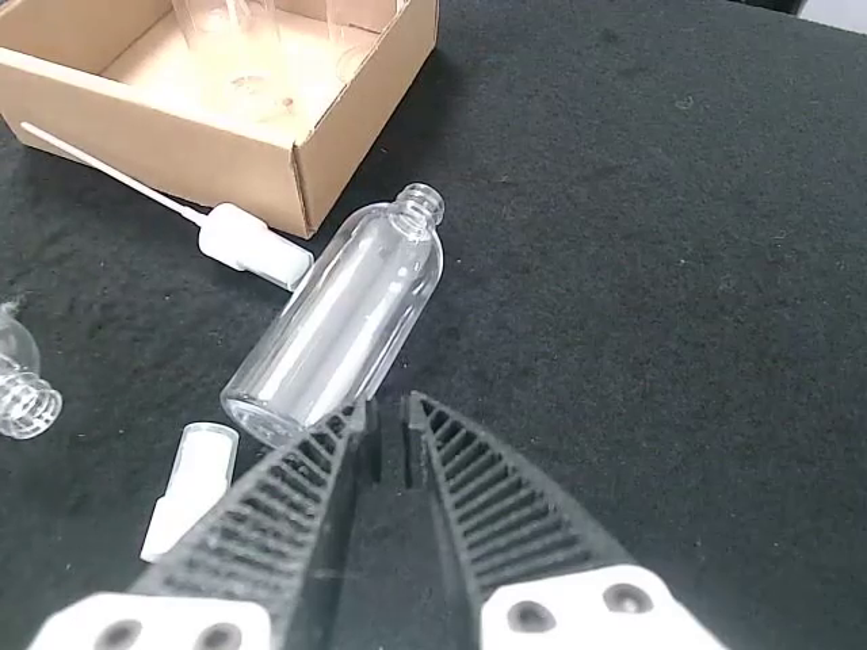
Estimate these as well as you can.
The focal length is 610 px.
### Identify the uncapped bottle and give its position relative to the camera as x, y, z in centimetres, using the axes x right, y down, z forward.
-2.7, 0.3, 19.4

